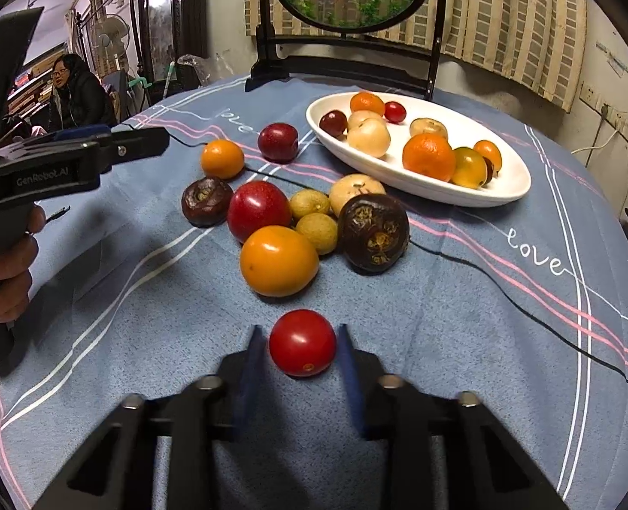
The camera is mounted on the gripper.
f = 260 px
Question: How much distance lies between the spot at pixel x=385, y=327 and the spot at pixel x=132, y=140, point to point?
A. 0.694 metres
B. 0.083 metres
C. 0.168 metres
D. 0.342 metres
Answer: C.

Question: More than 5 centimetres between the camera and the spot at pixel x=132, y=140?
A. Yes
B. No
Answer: A.

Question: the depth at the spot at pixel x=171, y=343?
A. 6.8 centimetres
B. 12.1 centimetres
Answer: B.

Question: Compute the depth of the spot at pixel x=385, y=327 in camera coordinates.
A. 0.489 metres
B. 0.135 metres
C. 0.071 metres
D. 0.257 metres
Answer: B.

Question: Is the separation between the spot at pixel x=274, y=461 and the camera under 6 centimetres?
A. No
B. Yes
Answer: A.

